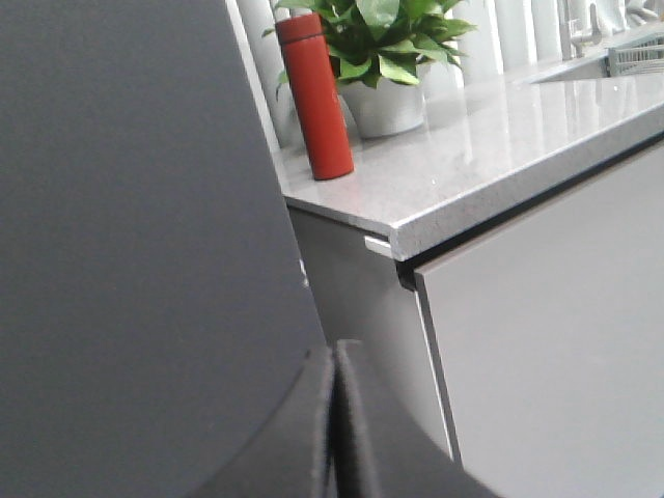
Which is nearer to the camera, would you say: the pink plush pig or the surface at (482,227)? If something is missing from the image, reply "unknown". unknown
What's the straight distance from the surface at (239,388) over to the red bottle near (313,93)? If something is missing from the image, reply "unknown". 51.3 cm
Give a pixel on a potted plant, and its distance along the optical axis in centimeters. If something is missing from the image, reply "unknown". (379,57), 93.2 cm
